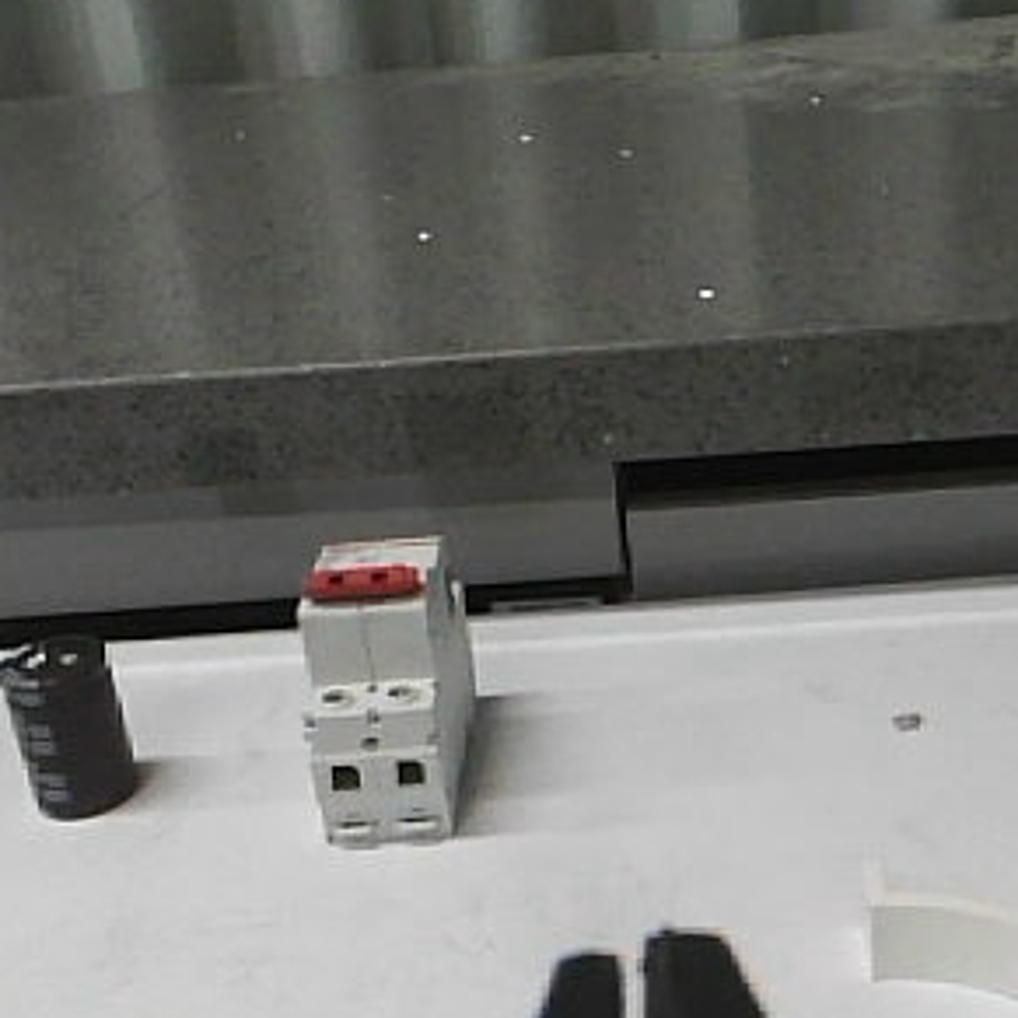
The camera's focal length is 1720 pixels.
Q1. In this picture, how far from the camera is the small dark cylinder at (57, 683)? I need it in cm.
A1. 48.1

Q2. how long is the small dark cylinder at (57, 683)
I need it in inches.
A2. 2.0

